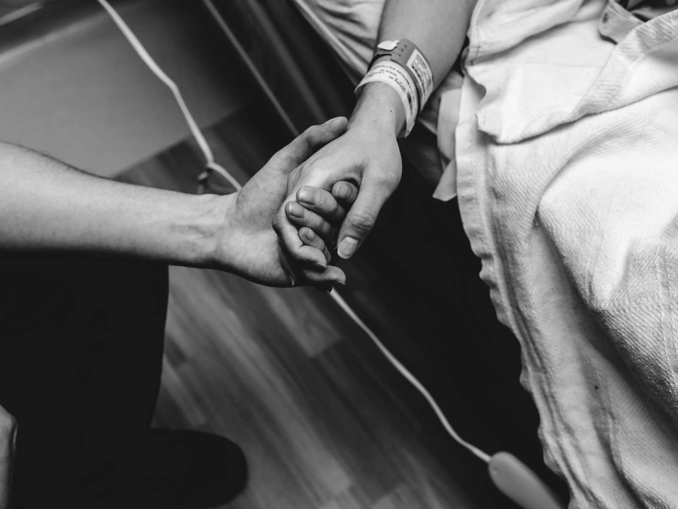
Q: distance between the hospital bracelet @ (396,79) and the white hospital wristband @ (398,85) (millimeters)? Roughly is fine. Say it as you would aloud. six millimetres
